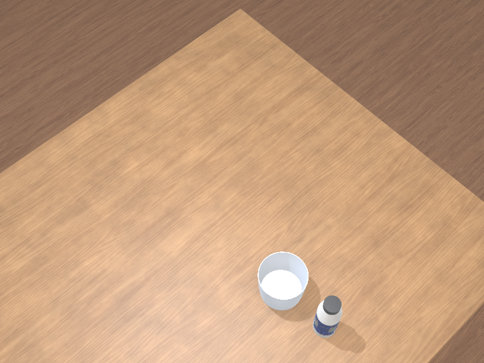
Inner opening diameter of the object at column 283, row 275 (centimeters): 8.9
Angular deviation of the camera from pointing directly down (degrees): 29
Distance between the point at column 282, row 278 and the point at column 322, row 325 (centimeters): 14.2
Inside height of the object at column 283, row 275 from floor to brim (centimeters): 7.4
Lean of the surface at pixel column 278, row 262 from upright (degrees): 4
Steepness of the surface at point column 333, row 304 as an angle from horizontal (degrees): 0
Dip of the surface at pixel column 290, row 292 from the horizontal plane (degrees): 0
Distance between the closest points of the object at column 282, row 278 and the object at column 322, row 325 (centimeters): 3.8
